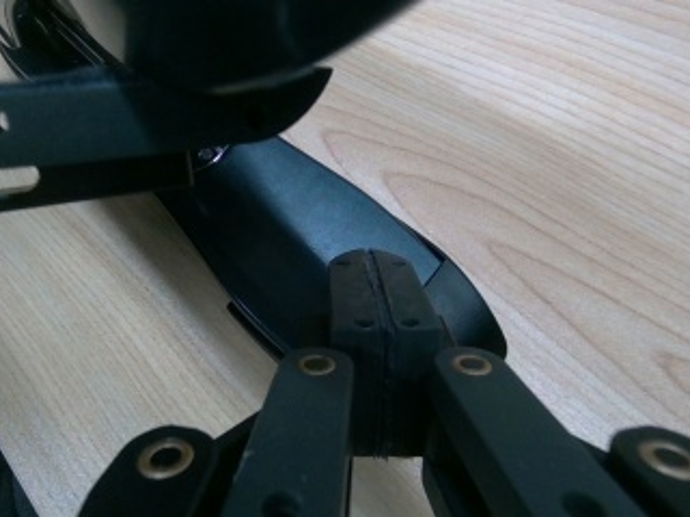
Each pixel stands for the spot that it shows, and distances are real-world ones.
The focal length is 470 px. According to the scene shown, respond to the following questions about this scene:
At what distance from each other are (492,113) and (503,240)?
4.9 cm

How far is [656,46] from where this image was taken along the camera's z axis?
166 millimetres

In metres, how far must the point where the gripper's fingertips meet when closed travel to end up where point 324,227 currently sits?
0.024

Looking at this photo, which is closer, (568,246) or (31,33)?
(568,246)

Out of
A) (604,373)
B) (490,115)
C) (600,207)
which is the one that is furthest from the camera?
(490,115)

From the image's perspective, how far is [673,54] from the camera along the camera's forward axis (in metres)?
0.163

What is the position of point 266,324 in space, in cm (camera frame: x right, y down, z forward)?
(-2.1, 1.7, 12.4)

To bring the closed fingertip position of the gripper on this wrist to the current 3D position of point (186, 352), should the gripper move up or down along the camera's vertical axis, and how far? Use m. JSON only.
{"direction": "down", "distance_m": 0.020}

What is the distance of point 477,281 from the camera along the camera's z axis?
0.132 metres

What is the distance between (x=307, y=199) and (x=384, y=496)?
0.079m

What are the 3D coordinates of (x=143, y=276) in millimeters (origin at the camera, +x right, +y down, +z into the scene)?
(-63, 6, 143)

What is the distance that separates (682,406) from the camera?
0.368 feet

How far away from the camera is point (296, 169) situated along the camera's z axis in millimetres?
139

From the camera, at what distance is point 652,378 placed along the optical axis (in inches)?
4.56

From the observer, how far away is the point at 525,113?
158mm

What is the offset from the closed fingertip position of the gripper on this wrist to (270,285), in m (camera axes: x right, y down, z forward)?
(-0.025, 0.001, 0.013)

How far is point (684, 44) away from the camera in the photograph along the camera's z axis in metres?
0.165

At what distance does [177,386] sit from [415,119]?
114 mm

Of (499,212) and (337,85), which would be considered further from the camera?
(337,85)

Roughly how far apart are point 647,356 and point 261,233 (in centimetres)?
10.4

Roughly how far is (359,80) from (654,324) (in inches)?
4.80

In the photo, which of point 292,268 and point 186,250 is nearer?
point 292,268

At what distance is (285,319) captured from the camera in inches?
4.47

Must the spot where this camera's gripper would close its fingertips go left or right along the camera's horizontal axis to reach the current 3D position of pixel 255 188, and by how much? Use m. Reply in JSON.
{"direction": "left", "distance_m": 0.031}

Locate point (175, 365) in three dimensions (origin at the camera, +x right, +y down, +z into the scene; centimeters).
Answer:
(-4.7, 3.0, 12.9)

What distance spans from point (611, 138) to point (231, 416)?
141 mm

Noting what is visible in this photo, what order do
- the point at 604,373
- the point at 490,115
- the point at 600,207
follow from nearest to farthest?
1. the point at 604,373
2. the point at 600,207
3. the point at 490,115
